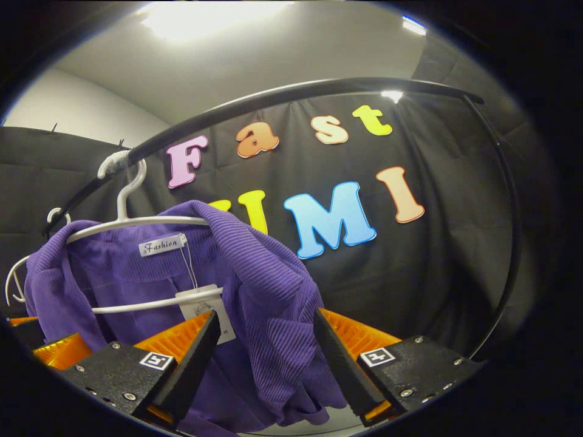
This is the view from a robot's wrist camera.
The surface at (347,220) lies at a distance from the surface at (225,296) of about 74.2 cm.
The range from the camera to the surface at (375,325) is 73.5 cm.
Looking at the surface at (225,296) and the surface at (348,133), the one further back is the surface at (348,133).
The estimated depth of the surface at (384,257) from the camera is 79.8 cm.
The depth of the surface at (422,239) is 80.1 cm.
